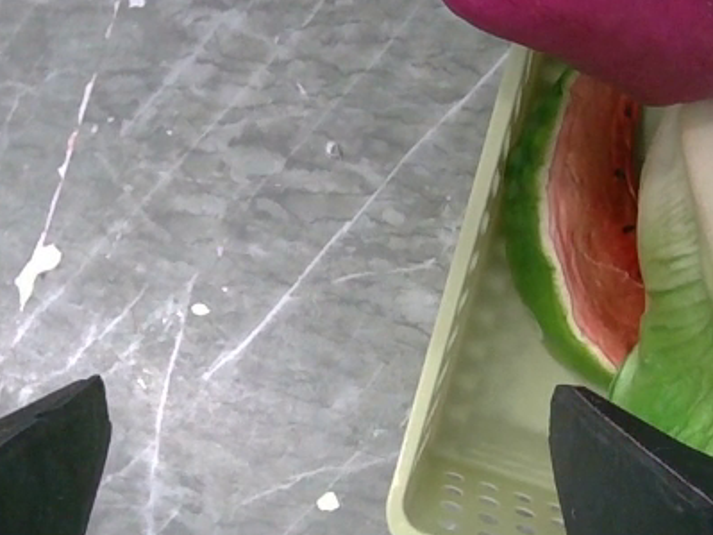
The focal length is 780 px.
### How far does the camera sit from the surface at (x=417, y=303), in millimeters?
It's about 345 millimeters away.

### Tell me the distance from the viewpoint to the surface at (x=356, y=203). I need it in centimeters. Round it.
Roughly 35 centimeters from the viewpoint.

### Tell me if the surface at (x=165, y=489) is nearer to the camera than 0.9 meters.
yes

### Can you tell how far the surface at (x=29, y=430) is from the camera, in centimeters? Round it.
11 centimeters or so.

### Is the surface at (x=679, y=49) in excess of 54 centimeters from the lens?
no

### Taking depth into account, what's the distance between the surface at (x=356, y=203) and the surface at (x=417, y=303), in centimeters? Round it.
Just about 5 centimeters.

